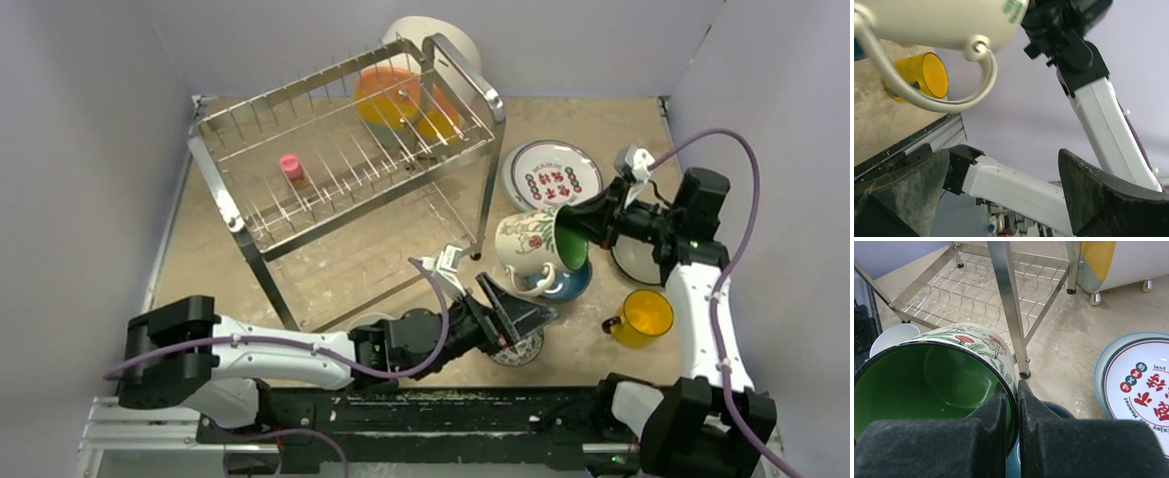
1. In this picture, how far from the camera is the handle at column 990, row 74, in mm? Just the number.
143
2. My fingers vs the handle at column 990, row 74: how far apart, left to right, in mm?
9 to the left
